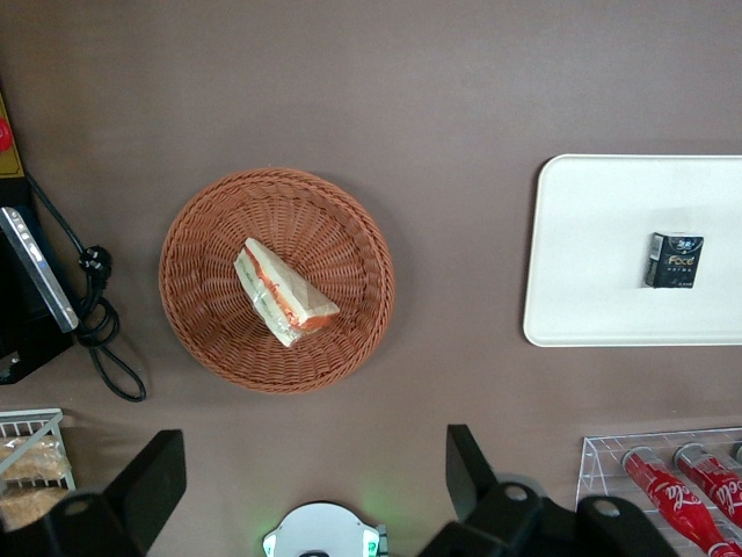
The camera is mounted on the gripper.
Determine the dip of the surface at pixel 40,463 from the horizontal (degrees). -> 5
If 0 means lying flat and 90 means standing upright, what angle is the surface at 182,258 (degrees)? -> 59
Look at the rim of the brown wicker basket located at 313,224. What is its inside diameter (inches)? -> 10.7
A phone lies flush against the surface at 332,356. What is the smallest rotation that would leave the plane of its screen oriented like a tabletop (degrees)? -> 50
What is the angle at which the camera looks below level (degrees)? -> 74
